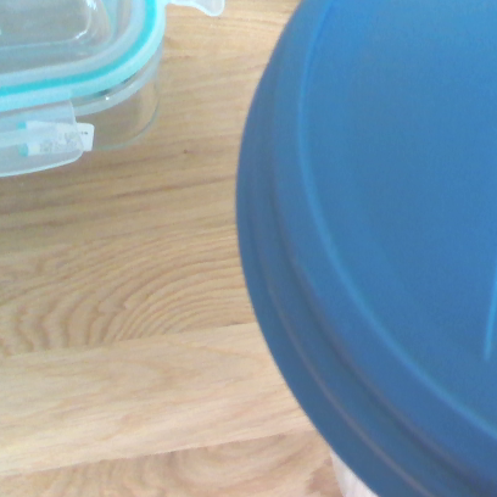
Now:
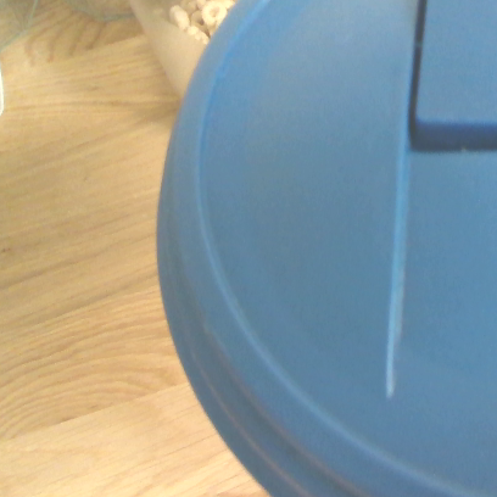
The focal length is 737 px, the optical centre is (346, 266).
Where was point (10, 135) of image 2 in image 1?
[200, 42]
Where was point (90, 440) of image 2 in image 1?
[257, 347]
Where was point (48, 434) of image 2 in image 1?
[215, 334]
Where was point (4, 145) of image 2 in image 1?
[193, 51]
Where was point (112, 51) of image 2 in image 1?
out of view
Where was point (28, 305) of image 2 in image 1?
[205, 208]
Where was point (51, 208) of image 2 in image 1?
[235, 120]
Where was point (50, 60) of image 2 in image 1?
out of view
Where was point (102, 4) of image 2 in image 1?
out of view
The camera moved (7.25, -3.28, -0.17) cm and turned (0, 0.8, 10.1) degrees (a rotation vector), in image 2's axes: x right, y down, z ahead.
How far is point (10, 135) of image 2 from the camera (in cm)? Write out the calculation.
Same point in image 1: (200, 42)
Lens distortion: small
Corrected for the turn = (200, 42) rotated by (0, -0.8, -10.1) degrees = (152, 71)
Disparity in x = 152 - 10 = 142 px
Pixels from centre = 152 - 346 = -194 px
Depth = (focal length · move right - pixels from centre · move ahead) / disparity = (737 · 7.25 - (-194) · (-0.17)) / 142 = (5343.25 - 32.98) / 142 = 5310.27 / 142 = 37.4 cm
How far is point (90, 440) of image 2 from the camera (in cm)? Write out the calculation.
Same point in image 1: (257, 347)
Lens distortion: small
Corrected for the turn = (257, 347) rotated by (0, -0.8, -10.1) degrees = (262, 362)
Disparity in x = 262 - 90 = 172 px
Pixels from centre = 262 - 346 = -84 px
Depth = (focal length · move right - pixels from centre · move ahead) / disparity = (737 · 7.25 - (-84) · (-0.17)) / 172 = (5343.25 - 14.28) / 172 = 5328.97 / 172 = 31.0 cm
